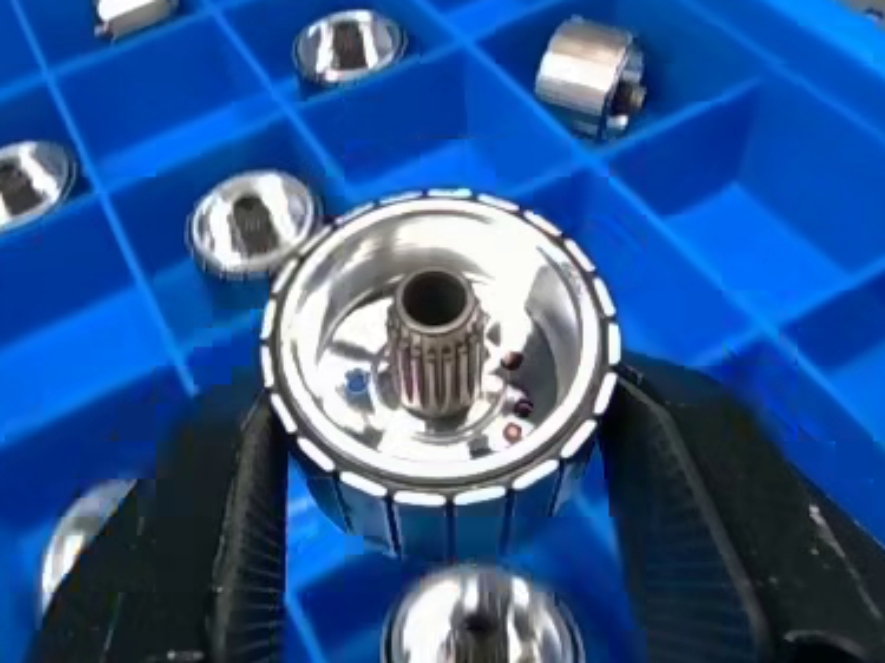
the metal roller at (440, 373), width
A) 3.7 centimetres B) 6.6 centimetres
A
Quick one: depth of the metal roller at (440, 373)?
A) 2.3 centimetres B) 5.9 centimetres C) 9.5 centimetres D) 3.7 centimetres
C
